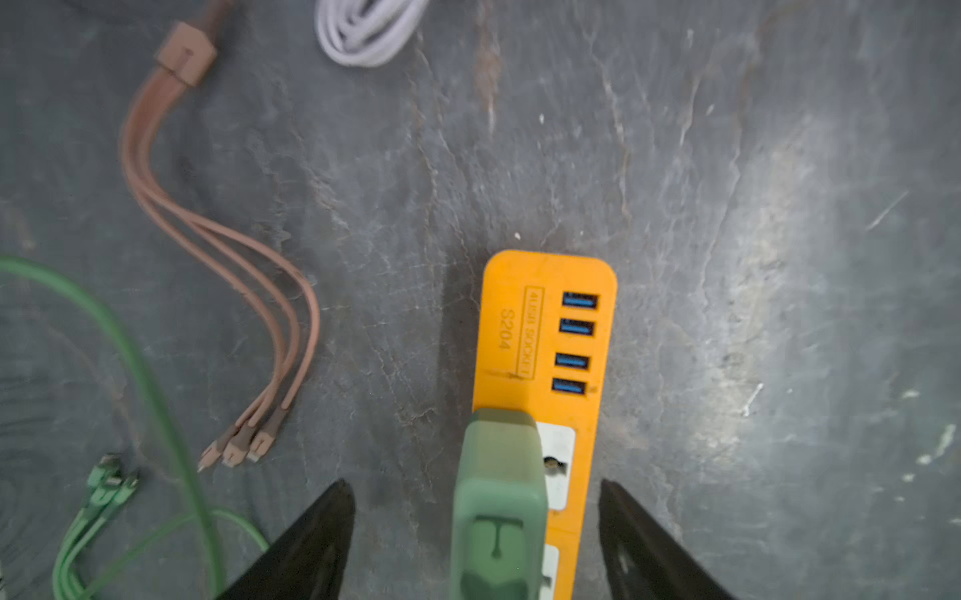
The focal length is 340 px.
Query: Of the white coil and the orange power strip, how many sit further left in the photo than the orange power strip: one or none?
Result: one
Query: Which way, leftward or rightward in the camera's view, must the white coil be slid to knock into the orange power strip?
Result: rightward
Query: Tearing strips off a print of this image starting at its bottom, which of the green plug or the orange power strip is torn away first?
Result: the green plug
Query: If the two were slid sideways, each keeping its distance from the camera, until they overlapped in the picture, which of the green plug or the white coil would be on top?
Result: the green plug
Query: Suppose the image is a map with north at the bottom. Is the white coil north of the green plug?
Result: no
